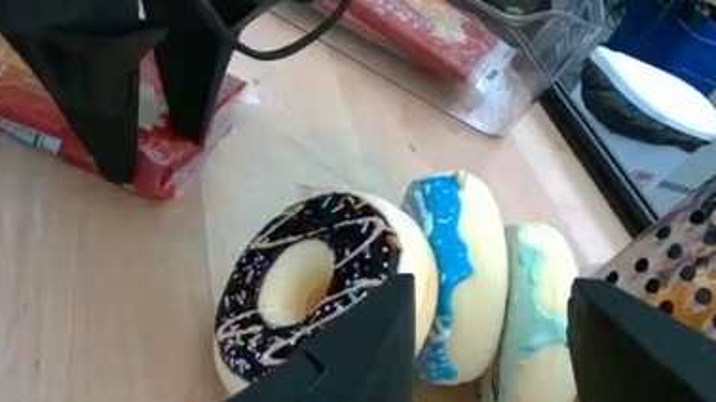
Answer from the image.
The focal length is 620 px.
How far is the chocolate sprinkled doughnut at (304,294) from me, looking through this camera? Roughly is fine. approximately 0.21 metres
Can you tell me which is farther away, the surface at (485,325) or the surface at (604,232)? the surface at (604,232)
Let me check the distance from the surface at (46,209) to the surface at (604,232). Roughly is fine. approximately 0.33 metres
